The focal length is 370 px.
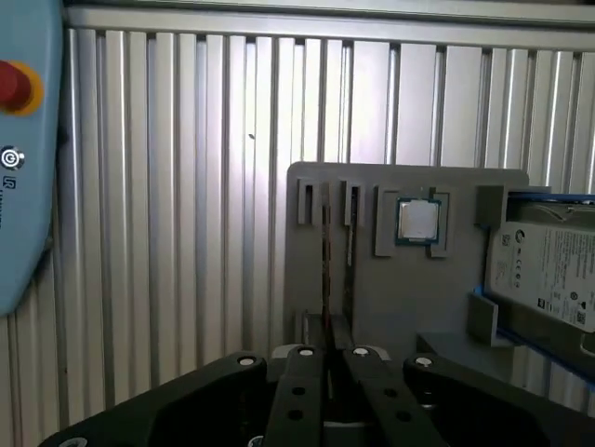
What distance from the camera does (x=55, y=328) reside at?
1.016 ft

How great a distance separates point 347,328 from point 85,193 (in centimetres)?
25.9

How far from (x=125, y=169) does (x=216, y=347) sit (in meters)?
0.17

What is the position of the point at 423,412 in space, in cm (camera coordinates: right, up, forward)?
(2.8, -4.1, 8.1)

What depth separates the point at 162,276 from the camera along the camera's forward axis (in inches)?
12.23

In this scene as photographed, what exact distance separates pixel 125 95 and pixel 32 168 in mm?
88

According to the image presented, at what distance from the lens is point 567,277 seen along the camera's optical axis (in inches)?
8.85

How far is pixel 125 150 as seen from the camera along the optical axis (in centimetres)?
29.9

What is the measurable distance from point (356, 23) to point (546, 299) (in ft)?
0.82

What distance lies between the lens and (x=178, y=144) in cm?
30.1

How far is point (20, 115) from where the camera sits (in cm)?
26.0

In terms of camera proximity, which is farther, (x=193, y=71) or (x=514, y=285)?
(x=193, y=71)

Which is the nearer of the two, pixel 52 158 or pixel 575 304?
pixel 575 304

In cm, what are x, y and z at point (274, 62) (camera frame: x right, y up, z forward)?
(-1.9, 13.4, 29.8)

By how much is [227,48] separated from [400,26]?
143 millimetres

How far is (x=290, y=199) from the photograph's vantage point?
0.30 meters

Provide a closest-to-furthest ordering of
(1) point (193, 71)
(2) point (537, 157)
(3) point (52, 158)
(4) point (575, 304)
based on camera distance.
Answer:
(4) point (575, 304) < (3) point (52, 158) < (1) point (193, 71) < (2) point (537, 157)

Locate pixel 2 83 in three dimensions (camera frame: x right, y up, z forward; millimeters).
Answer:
(-195, 95, 240)

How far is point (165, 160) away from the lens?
30.2cm

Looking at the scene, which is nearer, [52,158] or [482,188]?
[52,158]

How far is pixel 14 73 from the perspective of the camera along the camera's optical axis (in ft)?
0.79

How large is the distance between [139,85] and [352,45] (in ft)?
0.58

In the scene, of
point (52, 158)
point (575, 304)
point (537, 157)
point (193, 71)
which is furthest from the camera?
point (537, 157)
